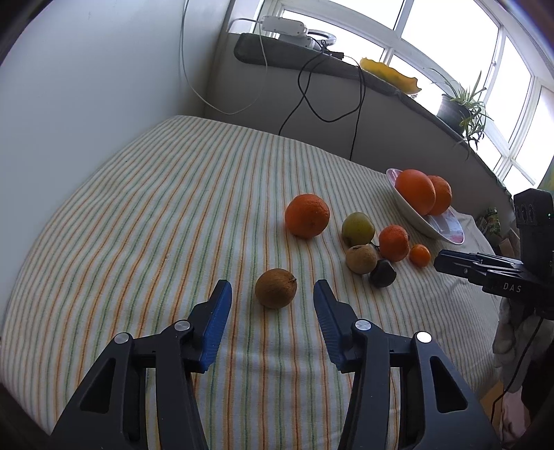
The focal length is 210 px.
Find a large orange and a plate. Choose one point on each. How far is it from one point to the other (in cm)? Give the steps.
Large orange: pixel (306, 214), depth ≈ 17.6 cm
Plate: pixel (445, 227), depth ≈ 28.2 cm
Difference across the image ≈ 27.4 cm
Depth difference = 28.2 − 17.6 = 10.6 cm
Distance = √(difference across the image² + depth difference²) = √(27.4² + 10.6²) = 29.4 cm
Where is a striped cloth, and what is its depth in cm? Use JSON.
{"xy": [185, 210], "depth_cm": 17.3}
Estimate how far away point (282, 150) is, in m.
0.31
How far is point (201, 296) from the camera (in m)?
0.12
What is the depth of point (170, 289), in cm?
12.1
